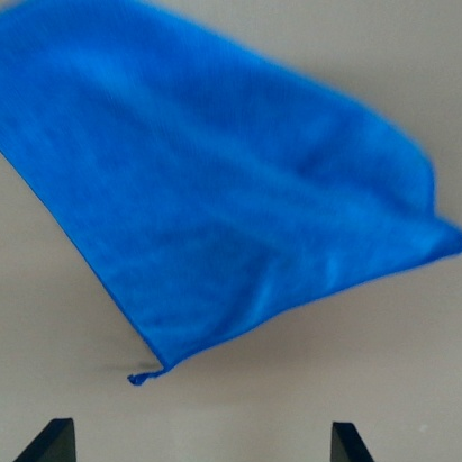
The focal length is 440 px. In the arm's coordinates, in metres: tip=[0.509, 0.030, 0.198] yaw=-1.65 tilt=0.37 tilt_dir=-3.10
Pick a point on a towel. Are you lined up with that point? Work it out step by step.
Towel: at (228, 191)
Going straight down, the gripper lands at: (206, 228)
Error right in the image: about 0.019 m
Error up in the image: about 0.030 m
Image right, in the arm's axes = (cos(yaw), sin(yaw)) = (cos(-1.65), sin(-1.65)) = (-0.079, -0.997)
Image up, in the arm's axes = (-sin(yaw), cos(yaw)) = (0.997, -0.079)
Move = error right * image right + error up * image up = 0.019 * (-0.079, -0.997) + 0.030 * (0.997, -0.079) = (0.028, -0.021) m
New position = tip + move = (0.509, 0.030) + (0.028, -0.021) = (0.537, 0.009) m
Distance to move = sqrt(0.028^2 + (-0.021)^2) = 0.035 m
Lined up (within 0.02 m)? 0.035 >= 0.02, so no
